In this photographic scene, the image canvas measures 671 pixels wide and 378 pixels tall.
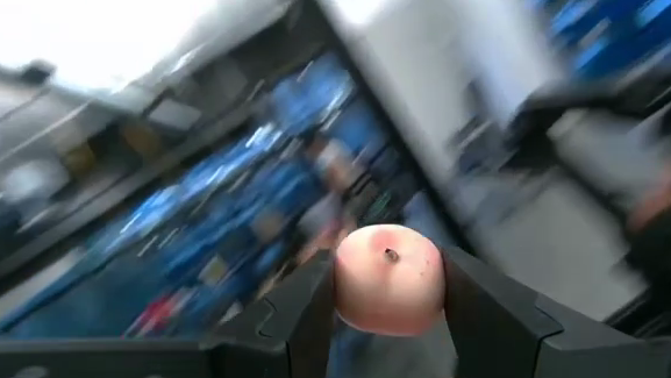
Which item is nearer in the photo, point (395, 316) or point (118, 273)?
point (395, 316)

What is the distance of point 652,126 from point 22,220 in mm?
4290

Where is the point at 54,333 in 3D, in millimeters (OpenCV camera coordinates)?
(-2691, 1382, 3644)

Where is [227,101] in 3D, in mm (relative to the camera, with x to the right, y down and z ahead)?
(-943, -762, 3354)

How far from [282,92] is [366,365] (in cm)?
211.1

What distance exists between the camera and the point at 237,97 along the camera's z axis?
3337 mm

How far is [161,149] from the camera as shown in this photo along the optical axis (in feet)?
11.205

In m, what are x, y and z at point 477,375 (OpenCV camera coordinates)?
(0.031, 0.040, 0.079)

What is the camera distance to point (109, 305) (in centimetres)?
347.8

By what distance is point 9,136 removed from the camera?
3.117m

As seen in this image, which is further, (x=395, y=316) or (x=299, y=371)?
(x=395, y=316)

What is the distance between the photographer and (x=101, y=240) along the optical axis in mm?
3524

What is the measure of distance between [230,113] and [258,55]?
554mm

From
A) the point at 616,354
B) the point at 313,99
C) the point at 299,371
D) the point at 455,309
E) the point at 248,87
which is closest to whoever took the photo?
the point at 616,354

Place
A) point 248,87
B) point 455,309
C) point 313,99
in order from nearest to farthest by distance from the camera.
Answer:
point 455,309 → point 313,99 → point 248,87

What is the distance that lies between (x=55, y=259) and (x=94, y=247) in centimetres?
49.1

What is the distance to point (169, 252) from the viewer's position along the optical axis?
10.802 ft

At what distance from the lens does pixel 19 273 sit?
3736 millimetres

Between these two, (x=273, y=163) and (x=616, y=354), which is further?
(x=273, y=163)

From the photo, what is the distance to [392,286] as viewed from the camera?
0.094 meters

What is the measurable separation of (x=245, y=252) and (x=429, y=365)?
1716mm

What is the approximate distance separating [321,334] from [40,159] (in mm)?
4086

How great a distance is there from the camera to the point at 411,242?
0.102 metres
